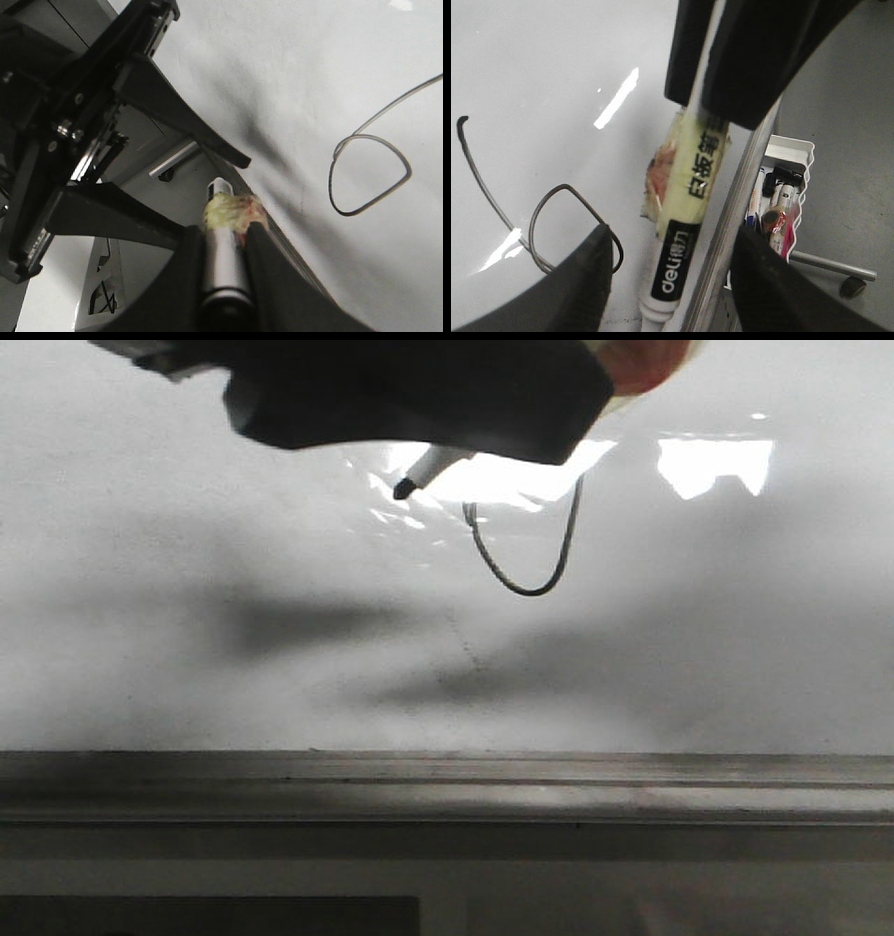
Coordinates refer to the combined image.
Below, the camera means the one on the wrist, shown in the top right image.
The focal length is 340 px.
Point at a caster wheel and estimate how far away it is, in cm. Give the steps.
Location: (849, 283)
Endpoints: (847, 299), (857, 277)
Apparent size = sqrt((857 - 847)**2 + (299 - 277)**2) = 24 px
True size ~ 7.1 cm
Depth = focal length * true size / apparent size = 340 * 7.1 / 24 = 100.6 cm
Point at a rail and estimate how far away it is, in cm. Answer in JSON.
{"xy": [728, 229], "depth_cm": 24.3}
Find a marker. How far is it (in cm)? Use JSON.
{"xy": [676, 263], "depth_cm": 10.7}
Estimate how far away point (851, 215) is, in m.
1.197
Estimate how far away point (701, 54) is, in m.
0.104
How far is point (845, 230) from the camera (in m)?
1.165
